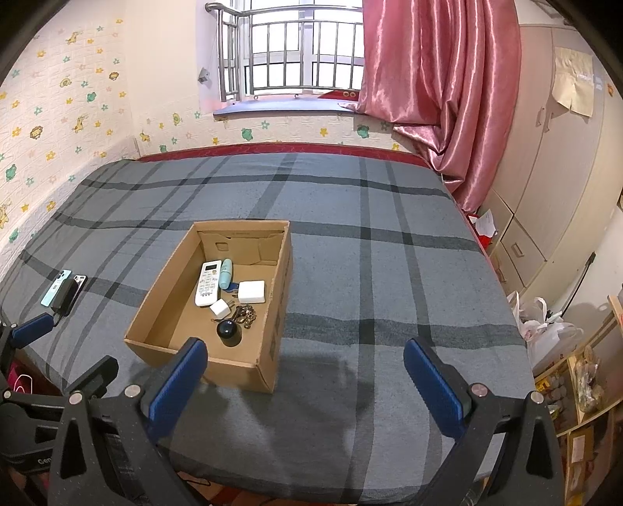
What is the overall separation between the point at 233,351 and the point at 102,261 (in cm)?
55.8

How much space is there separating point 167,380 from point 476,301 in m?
0.57

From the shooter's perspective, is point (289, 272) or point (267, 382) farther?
point (289, 272)

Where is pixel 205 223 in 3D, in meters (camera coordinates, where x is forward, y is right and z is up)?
(0.469, -0.215, 0.100)

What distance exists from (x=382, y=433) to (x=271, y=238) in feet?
1.35

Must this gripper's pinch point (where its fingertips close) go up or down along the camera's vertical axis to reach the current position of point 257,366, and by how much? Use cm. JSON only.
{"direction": "down", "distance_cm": 7.3}

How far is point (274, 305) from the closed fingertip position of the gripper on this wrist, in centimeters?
21.6

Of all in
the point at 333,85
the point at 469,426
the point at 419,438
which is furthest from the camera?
the point at 333,85

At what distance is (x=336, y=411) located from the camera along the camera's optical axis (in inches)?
12.19

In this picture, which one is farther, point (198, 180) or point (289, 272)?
point (198, 180)

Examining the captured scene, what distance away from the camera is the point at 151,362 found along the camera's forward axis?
0.31 metres

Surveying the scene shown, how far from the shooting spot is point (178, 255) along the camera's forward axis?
1.366 feet

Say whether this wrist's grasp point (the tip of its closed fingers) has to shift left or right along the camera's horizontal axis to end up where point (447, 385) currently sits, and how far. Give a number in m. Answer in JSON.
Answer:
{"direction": "right", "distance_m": 0.052}

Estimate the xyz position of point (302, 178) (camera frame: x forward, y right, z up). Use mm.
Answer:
(837, -17, 336)

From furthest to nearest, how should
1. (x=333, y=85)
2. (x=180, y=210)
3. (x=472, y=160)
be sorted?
(x=333, y=85)
(x=472, y=160)
(x=180, y=210)

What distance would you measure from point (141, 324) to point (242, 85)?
6.604 ft

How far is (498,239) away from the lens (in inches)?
42.86

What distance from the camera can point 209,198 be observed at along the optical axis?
2.519ft

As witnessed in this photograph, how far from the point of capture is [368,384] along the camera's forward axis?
0.34 meters

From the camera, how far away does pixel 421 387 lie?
0.09 m

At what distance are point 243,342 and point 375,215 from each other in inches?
20.14

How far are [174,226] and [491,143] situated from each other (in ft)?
5.19

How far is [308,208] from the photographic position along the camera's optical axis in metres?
0.70

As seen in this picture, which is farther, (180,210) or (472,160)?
(472,160)

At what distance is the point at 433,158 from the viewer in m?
1.10

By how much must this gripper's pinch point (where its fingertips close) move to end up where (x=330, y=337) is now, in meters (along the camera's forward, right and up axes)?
(0.277, 0.040, -0.080)

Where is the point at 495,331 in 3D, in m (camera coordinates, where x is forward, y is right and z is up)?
(0.375, 0.392, -0.127)
